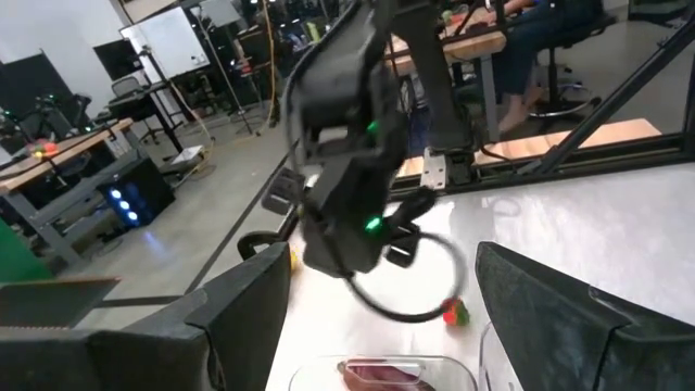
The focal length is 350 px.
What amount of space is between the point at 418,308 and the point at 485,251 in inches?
16.47

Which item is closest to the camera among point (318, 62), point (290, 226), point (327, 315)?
point (318, 62)

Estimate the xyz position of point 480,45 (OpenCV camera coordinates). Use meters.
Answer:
(0.596, -0.706, 1.605)

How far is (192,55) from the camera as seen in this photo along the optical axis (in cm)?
474.2

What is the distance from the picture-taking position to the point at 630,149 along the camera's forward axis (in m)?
0.613

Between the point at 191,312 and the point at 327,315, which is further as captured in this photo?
the point at 327,315

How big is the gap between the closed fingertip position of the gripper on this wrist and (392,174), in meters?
0.169

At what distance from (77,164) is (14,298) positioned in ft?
3.991

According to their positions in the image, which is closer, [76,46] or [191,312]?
[191,312]

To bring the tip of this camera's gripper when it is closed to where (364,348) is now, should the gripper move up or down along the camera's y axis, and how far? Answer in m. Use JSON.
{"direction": "down", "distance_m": 0.179}

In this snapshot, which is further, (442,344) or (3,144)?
(3,144)

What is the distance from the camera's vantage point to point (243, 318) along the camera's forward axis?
7.1 centimetres

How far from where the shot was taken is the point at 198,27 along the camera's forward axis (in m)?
4.576

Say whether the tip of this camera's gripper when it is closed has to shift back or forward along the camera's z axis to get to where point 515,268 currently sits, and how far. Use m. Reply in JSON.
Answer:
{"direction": "back", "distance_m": 0.025}

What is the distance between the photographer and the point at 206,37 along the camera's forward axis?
179.78 inches

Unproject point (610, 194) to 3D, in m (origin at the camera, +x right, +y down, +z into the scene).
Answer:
(0.415, -0.006, 0.555)

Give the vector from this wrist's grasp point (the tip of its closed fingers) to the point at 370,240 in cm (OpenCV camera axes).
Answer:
(0.5, 1.3, 16.4)

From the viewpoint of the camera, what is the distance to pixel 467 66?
1775 mm

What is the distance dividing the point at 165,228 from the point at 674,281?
134.71 inches

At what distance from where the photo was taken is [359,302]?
0.534 metres

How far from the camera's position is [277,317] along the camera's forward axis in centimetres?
9.1

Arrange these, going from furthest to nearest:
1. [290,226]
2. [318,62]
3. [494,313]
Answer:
[290,226], [318,62], [494,313]

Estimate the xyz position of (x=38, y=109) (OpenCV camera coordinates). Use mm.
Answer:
(-3001, -861, 3339)

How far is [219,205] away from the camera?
10.460ft

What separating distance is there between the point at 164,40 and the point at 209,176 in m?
2.170

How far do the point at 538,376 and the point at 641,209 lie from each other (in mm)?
581

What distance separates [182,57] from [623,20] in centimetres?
529.1
